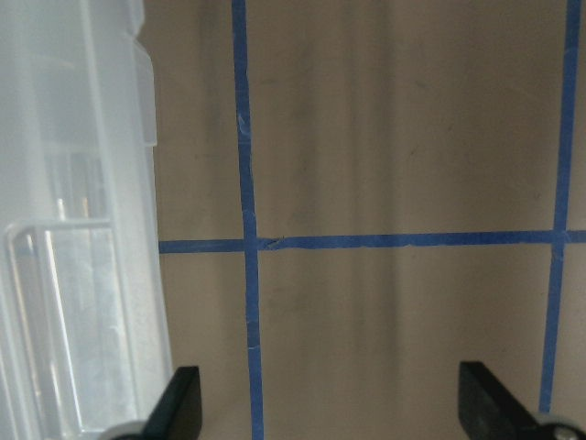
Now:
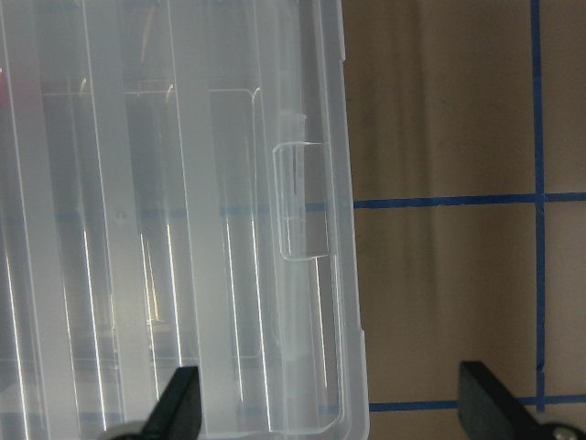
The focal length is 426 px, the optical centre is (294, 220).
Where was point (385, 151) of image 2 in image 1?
[328, 164]
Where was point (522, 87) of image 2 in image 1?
[545, 66]
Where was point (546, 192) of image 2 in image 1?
[569, 228]
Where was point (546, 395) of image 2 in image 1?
out of view
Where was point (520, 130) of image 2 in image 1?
[537, 134]
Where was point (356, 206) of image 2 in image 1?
[283, 245]
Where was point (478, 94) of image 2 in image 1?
[475, 77]
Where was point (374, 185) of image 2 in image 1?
[312, 215]
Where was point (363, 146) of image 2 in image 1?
[296, 155]
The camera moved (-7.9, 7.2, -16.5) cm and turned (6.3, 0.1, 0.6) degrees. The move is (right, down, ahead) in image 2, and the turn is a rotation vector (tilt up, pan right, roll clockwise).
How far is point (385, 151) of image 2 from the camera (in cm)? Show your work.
Same point in image 1: (328, 164)
Lens distortion: small
With the camera's turn undone = (328, 164) rotated by (-6.3, -0.1, -0.6) degrees = (327, 211)
Disparity in y = 211 - 151 = 60 px
Pixels from centre = 211 - 220 = -9 px
Depth = (focal length * move down - pixels from centre * move ahead) / disparity = (426 * 7.2 - (-9) * (-16.5)) / 60 = (3067.2 - 148.5) / 60 = 2918.7 / 60 = 48.6 cm
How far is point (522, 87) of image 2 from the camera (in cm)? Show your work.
Same point in image 1: (545, 66)
Lens distortion: small
With the camera's turn undone = (545, 66) rotated by (-6.3, -0.1, -0.6) degrees = (534, 115)
Disparity in y = 115 - 87 = 28 px
Pixels from centre = 115 - 220 = -105 px
Depth = (focal length * move down - pixels from centre * move ahead) / disparity = (426 * 7.2 - (-105) * (-16.5)) / 28 = (3067.2 - 1732.5) / 28 = 1334.7 / 28 = 47.7 cm
